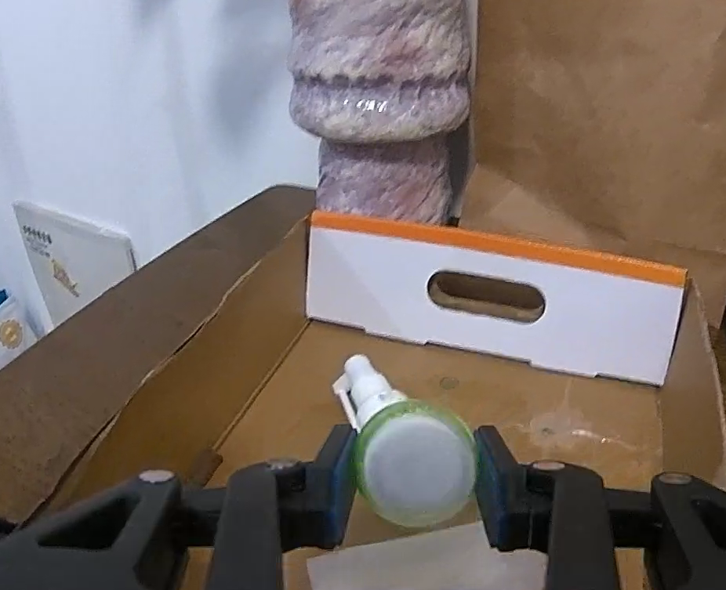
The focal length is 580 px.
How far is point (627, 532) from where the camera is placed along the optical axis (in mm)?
84

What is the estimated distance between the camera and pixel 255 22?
0.55 meters

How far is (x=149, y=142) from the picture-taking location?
0.72 metres

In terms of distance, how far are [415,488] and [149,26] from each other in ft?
2.24

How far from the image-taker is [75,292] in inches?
40.86

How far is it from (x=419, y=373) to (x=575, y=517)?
260 millimetres

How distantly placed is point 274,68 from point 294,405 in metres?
0.38

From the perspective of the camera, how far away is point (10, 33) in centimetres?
79.2

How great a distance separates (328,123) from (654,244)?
0.779ft

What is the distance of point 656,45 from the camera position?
308mm

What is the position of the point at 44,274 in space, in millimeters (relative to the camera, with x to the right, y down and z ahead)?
(-671, -43, 1094)

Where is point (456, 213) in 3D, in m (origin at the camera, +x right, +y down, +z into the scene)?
(0.076, -0.066, 0.467)

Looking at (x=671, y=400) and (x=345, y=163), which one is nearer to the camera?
(x=671, y=400)

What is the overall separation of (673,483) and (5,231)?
1.39 metres

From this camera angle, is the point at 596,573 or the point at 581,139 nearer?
the point at 596,573

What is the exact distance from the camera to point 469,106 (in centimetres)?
41.7

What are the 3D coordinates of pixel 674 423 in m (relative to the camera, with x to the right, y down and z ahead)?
(0.156, 0.065, 0.259)

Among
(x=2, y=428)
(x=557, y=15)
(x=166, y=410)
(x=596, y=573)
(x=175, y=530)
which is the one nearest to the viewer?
(x=596, y=573)

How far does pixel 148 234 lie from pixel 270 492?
31.84 inches

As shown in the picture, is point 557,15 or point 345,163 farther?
point 345,163

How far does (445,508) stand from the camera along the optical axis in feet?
0.40

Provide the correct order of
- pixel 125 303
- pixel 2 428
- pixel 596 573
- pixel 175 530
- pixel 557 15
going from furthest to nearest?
1. pixel 125 303
2. pixel 557 15
3. pixel 2 428
4. pixel 175 530
5. pixel 596 573

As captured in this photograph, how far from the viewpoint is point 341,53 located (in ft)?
1.19
